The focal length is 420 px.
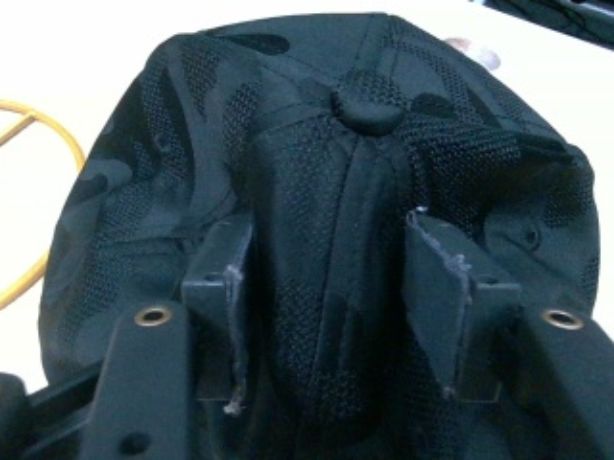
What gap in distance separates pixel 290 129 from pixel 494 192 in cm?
5.1

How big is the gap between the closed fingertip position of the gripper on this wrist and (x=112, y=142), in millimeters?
66

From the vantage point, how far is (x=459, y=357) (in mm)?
75

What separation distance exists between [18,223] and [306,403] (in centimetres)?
18.6

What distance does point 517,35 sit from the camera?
1.169 feet

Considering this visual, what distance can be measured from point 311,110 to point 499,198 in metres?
0.050

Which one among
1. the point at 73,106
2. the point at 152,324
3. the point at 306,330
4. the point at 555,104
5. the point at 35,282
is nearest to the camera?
the point at 152,324

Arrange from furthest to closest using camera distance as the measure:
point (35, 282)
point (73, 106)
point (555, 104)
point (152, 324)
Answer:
point (555, 104) → point (73, 106) → point (35, 282) → point (152, 324)

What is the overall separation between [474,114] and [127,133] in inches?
3.55

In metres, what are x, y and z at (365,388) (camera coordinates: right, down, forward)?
(0.012, 0.034, 0.089)

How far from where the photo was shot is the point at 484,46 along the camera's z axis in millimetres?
340

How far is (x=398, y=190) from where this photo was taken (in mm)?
93

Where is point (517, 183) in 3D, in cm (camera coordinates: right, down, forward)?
(5.0, -1.1, 10.1)

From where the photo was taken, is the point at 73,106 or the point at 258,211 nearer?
the point at 258,211

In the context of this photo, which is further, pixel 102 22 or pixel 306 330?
pixel 102 22

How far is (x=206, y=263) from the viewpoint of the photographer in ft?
0.246

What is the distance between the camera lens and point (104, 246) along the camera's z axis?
102 mm

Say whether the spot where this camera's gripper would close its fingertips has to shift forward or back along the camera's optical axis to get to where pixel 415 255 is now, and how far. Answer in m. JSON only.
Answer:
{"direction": "back", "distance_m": 0.023}

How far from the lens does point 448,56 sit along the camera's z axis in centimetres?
11.4

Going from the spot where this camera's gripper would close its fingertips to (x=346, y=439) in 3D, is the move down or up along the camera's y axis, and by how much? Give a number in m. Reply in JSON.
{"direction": "down", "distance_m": 0.038}

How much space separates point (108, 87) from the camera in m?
0.264

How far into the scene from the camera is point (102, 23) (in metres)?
0.306

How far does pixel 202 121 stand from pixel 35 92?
0.218m

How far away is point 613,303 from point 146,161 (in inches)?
8.88

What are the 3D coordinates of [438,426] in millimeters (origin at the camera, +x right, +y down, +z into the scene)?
(28, 42, 90)

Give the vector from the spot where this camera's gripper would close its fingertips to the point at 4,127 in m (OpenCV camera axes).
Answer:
(-0.180, -0.066, 0.121)

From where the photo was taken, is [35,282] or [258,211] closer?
[258,211]
